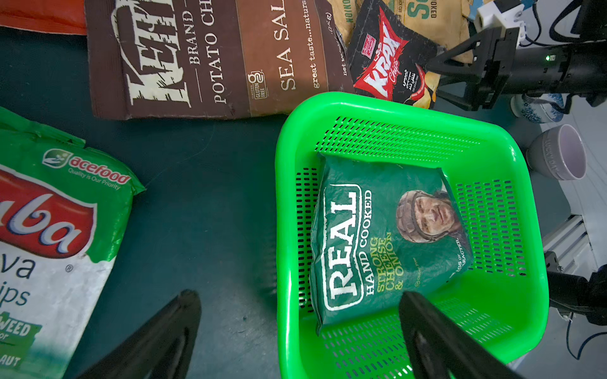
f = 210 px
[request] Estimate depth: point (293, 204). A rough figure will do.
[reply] 17 centimeters
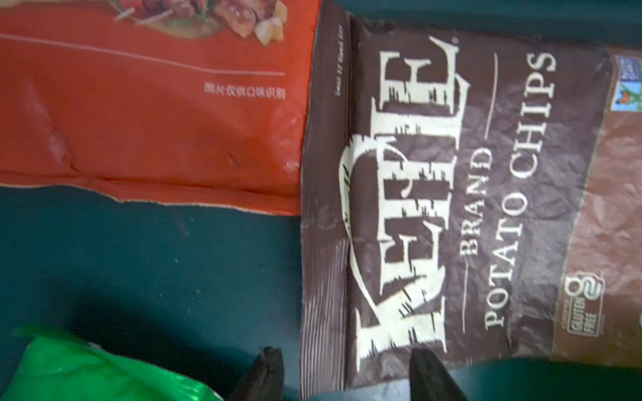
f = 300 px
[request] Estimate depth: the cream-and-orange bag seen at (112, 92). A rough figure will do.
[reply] 12 centimeters
